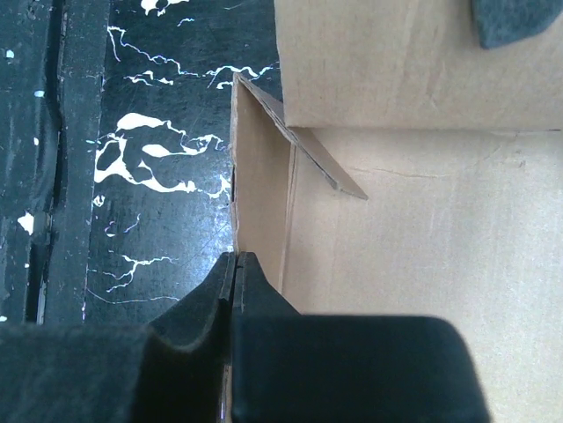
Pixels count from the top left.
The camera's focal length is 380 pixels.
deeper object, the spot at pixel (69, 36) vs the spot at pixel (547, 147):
the spot at pixel (69, 36)
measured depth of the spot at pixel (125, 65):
20.1 centimeters
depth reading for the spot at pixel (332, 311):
19.2 centimeters
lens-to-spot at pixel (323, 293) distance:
19.2 centimeters
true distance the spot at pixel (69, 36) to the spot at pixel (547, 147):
25.3 centimeters
